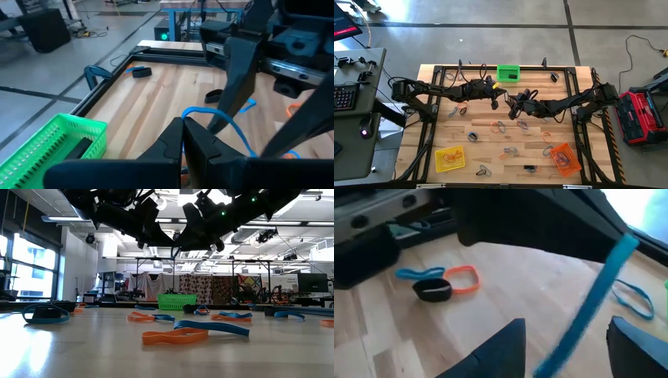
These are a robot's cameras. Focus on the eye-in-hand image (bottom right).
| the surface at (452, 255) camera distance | 48 cm. |
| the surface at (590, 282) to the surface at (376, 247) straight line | 31 cm. |
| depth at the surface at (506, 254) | 47 cm. |
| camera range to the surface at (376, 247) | 13 cm. |
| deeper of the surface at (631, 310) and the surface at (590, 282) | The surface at (590, 282). |
